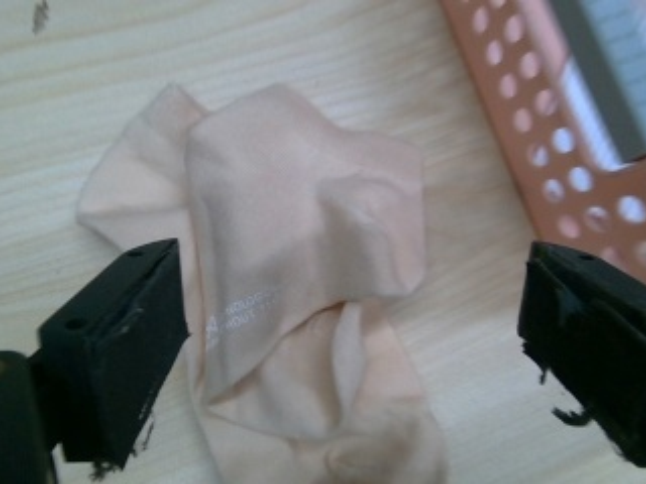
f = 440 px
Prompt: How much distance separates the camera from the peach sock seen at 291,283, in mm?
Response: I'd say 165 mm.

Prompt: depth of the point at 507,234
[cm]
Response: Its depth is about 19.0 cm.

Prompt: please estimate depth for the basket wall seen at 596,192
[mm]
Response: I'd say 148 mm.

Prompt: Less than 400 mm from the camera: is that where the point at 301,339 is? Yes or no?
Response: yes

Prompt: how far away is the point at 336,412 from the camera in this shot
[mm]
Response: Approximately 166 mm.

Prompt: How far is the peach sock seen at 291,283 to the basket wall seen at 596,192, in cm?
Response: Just about 11.0 cm.

